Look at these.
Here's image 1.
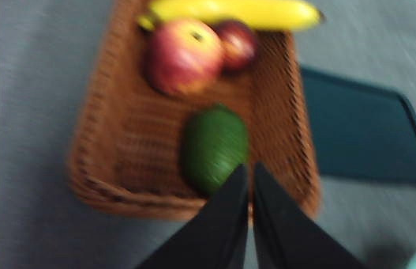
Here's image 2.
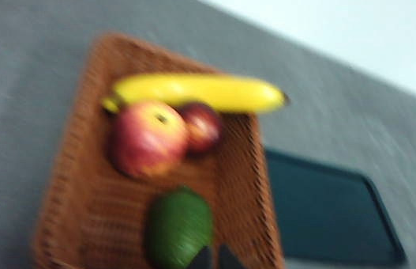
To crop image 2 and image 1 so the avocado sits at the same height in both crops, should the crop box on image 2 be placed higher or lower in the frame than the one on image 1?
lower
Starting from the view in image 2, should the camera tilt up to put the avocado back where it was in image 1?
no
